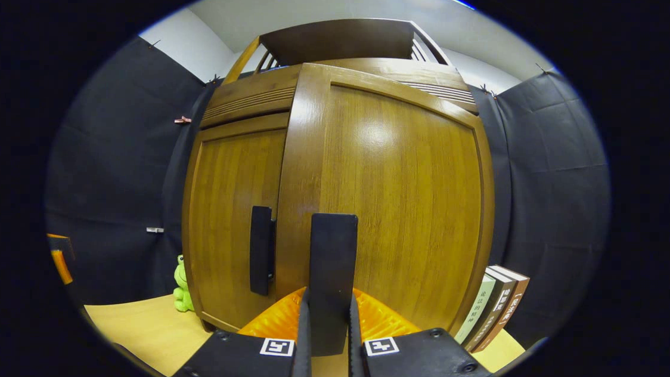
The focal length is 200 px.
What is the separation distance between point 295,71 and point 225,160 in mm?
252

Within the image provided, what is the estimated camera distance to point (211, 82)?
982 millimetres

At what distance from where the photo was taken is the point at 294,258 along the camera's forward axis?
14.7 centimetres

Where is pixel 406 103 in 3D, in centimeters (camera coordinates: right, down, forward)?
(8.7, -11.8, 20.1)

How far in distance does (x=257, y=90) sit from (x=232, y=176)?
0.707ft

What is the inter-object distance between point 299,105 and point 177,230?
1.000 m

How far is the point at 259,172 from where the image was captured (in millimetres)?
289

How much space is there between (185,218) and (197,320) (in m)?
0.430

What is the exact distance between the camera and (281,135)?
0.963 ft

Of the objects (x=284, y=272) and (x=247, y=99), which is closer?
(x=284, y=272)

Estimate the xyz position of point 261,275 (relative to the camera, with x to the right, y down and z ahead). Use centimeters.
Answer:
(-10.5, 14.0, 23.2)

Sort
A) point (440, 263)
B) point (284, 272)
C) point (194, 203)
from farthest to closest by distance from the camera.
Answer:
point (194, 203) → point (440, 263) → point (284, 272)

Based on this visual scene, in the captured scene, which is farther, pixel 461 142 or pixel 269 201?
pixel 269 201

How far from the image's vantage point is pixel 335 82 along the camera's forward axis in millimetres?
177

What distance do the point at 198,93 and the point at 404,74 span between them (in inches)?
54.06

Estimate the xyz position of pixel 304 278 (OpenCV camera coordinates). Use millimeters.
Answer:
(-26, 86, 144)

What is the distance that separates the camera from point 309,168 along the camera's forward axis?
0.528ft

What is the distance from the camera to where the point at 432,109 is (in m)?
0.204

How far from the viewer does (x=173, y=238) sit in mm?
684

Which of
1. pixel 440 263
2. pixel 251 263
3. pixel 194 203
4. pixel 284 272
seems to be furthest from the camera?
pixel 194 203

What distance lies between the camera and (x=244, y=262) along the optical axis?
266 millimetres

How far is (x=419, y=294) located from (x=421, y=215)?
0.105 m

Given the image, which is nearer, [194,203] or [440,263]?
[440,263]
